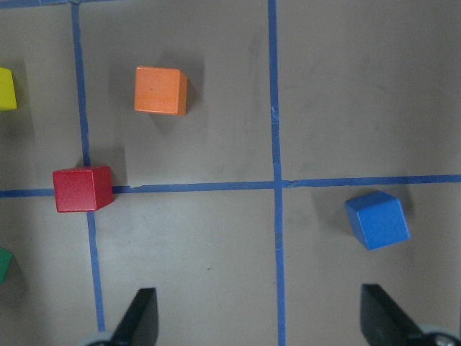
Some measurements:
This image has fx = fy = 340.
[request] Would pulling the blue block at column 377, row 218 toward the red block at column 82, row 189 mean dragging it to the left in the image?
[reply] yes
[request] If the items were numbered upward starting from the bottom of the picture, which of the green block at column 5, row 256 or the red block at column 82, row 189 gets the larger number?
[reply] the red block
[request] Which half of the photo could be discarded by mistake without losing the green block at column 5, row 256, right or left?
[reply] right
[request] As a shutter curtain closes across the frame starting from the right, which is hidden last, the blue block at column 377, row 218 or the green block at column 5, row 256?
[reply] the green block
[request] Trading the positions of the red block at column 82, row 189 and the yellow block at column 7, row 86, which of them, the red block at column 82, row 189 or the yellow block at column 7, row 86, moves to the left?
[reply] the red block
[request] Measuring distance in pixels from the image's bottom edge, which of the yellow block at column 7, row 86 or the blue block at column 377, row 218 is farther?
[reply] the yellow block
